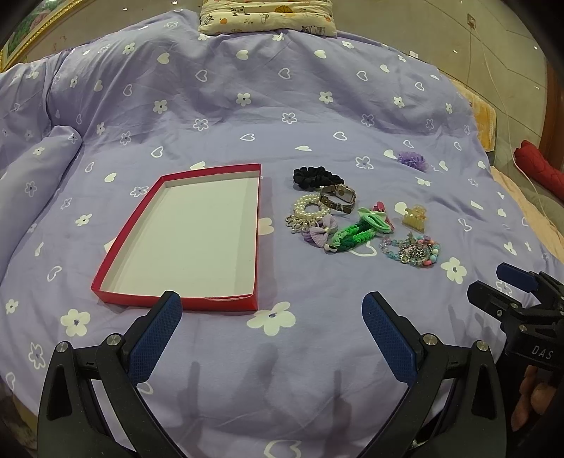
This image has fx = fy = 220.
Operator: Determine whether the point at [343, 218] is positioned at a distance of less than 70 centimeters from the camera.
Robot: Yes.
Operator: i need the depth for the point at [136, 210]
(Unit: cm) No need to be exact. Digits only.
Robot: 32
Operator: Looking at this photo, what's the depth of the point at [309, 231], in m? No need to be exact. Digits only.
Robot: 0.27
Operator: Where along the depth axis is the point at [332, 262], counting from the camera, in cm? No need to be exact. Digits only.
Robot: 25
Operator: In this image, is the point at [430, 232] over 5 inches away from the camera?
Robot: Yes.
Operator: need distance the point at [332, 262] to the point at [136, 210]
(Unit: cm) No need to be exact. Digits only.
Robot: 32
